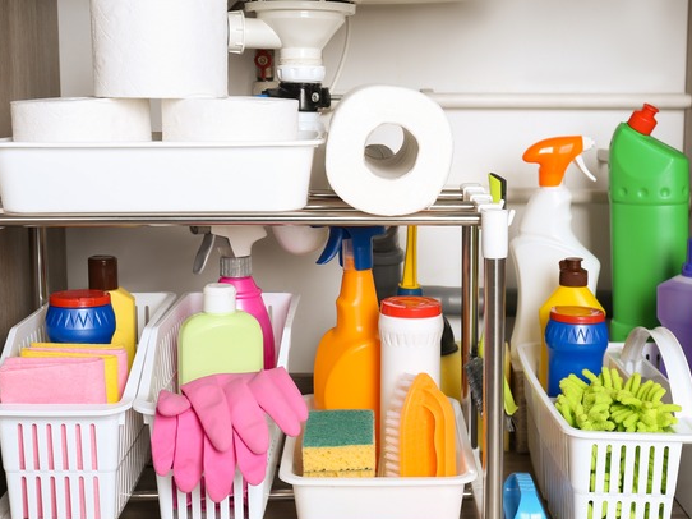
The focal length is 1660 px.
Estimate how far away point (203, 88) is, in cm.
143.0
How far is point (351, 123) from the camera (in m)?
1.42
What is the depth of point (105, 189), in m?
1.42
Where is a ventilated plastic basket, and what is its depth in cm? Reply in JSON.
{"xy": [73, 444], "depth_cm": 143.8}
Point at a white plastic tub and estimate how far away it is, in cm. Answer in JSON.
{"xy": [153, 177], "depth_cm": 141.4}
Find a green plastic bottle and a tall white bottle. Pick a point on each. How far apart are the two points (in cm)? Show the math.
Green plastic bottle: pixel (644, 219), depth ≈ 172.0 cm
Tall white bottle: pixel (547, 233), depth ≈ 173.7 cm
Offset in the image plane ≈ 10.0 cm
Depth offset = 173.7 - 172.0 = 1.7 cm
Total distance = √(offset in the image plane² + depth offset²) = √(10.0² + 1.7²) = 10.1 cm
